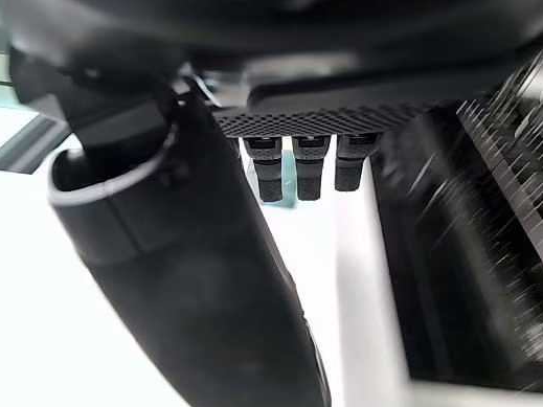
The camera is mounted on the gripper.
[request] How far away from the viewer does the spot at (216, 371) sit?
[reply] 66 mm
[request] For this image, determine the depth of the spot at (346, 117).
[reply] 77 mm
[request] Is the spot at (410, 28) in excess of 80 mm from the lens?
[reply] no
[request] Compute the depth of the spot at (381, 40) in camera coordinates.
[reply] 46 mm
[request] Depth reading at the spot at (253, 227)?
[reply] 61 mm
